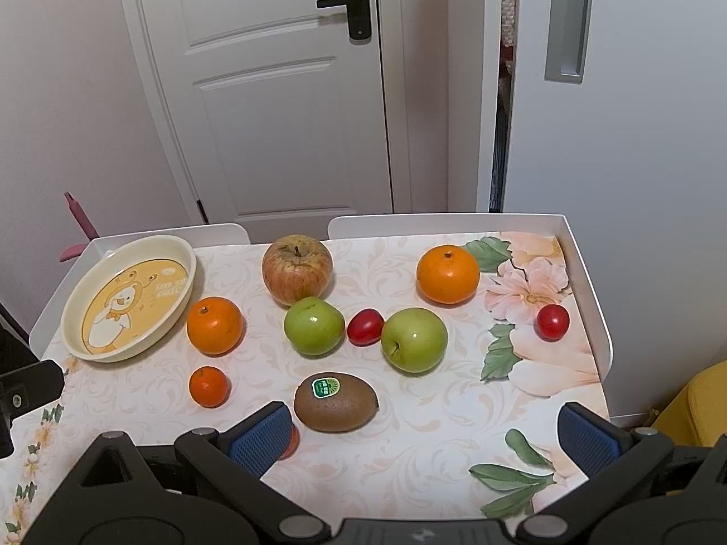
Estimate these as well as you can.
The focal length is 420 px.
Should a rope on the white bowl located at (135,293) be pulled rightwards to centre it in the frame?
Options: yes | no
yes
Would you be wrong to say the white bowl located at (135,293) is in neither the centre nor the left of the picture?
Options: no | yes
yes
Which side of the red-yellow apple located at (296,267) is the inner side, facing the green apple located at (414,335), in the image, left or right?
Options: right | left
right
